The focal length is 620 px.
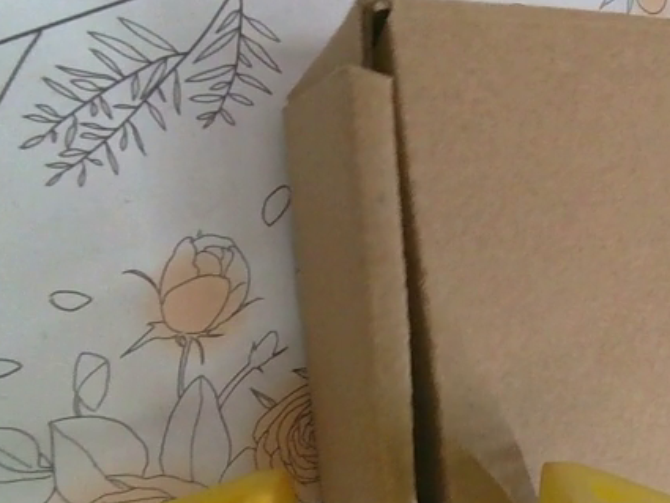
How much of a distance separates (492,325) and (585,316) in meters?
0.019

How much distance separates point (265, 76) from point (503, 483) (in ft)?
0.280

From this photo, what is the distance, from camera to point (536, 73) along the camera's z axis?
0.104 metres

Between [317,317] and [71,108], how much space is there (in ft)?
0.180

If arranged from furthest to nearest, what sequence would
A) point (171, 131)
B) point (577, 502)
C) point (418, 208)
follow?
point (171, 131)
point (418, 208)
point (577, 502)

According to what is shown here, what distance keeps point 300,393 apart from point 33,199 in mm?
59

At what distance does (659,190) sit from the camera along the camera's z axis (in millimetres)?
111

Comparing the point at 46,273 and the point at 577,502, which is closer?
the point at 577,502

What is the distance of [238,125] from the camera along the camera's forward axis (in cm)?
11.9

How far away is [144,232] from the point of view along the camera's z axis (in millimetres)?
114

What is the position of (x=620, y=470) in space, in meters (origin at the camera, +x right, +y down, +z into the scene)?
(0.051, 0.039, 0.104)

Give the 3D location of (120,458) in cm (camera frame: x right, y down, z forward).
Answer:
(-3.8, 3.7, 11.4)

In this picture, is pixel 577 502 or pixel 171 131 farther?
pixel 171 131

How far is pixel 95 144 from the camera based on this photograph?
0.111 meters

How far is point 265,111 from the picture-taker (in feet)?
0.396

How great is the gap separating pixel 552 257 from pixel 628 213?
0.76 inches

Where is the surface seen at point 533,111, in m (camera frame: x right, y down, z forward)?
(0.034, -0.024, 0.103)

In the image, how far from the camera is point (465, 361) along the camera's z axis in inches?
3.77

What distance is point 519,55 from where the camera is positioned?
0.103 metres

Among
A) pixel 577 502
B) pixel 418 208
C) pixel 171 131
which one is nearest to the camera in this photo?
pixel 577 502

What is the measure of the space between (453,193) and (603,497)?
49mm

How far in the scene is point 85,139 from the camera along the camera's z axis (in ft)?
0.362

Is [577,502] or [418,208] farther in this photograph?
[418,208]
